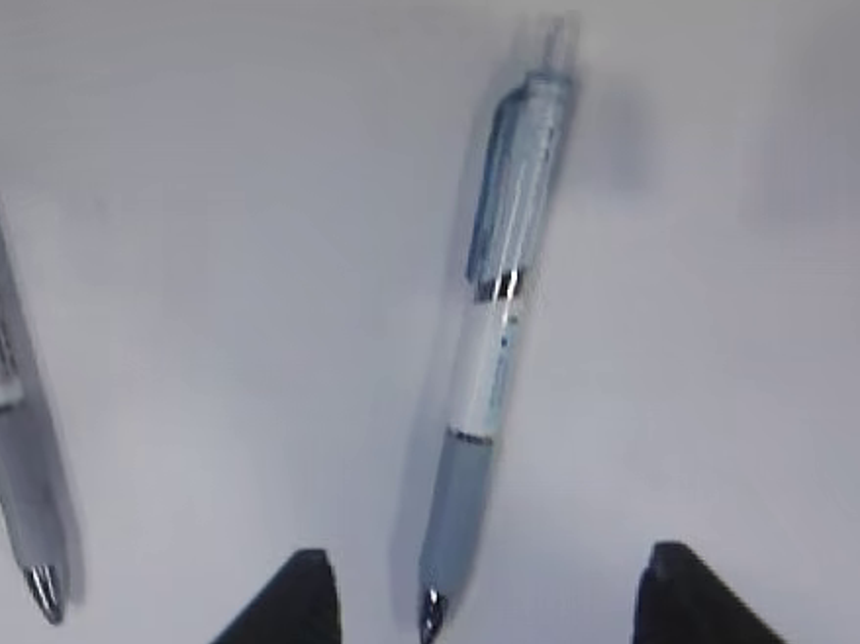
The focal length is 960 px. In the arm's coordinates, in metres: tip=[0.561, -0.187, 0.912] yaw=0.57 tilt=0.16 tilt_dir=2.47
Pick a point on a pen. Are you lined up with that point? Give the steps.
Pen: pixel (531, 116)
Going straight down, the gripper lands at: (494, 352)
Error right in the picture ≈ 0.008 m
Error up in the picture ≈ 0.054 m
Picture right, in the arm's axes = (cos(yaw), sin(yaw)) = (cos(0.57), sin(0.57)) = (0.842, 0.540)
Picture up, in the arm's axes = (-sin(yaw), cos(yaw)) = (-0.540, 0.842)
Move = error right * picture right + error up * picture up = 0.008 * (0.842, 0.540) + 0.054 * (-0.540, 0.842) = (-0.022, 0.050) m
Goal = tip + move = (0.561, -0.187) + (-0.022, 0.050) = (0.539, -0.137) m
Length of the move = sqrt((-0.022)^2 + 0.050^2) = 0.055 m
Lined up (within 0.02 m)? 0.055 >= 0.02, so no
